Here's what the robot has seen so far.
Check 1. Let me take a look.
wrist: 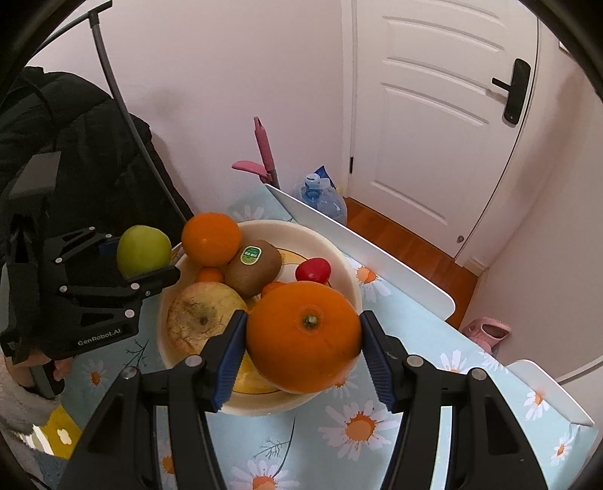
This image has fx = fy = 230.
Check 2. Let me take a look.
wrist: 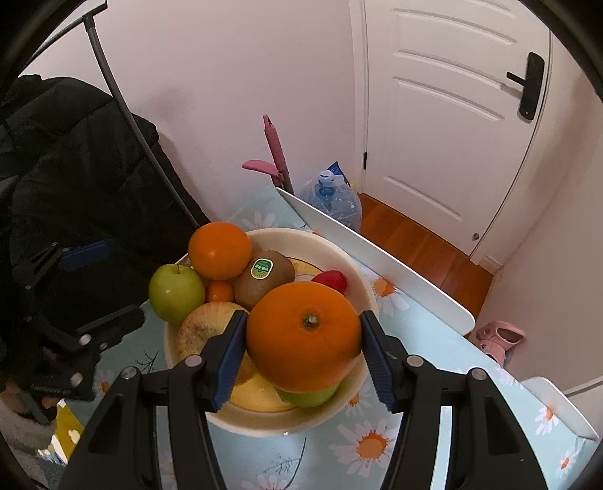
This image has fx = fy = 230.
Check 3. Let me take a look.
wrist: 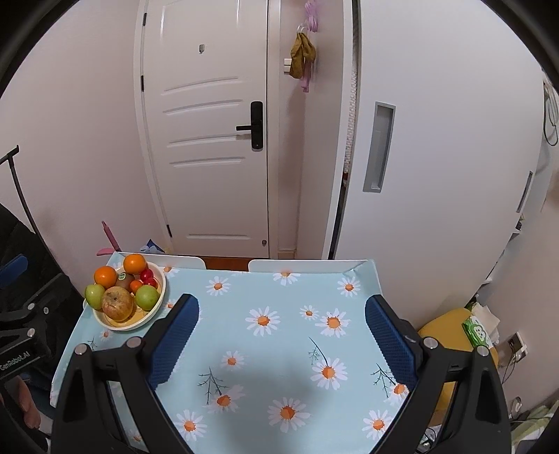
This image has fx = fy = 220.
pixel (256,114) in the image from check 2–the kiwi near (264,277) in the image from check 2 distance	67 cm
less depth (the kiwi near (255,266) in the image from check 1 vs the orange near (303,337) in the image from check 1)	the orange
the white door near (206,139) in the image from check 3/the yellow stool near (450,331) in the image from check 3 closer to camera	the yellow stool
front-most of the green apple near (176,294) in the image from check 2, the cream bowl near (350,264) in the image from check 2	the green apple
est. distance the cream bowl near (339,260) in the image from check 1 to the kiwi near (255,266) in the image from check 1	8 cm
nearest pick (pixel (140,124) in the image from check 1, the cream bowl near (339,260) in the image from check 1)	the cream bowl near (339,260) in the image from check 1
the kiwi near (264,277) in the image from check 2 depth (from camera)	20 cm
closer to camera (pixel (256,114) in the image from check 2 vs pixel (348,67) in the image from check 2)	pixel (256,114) in the image from check 2
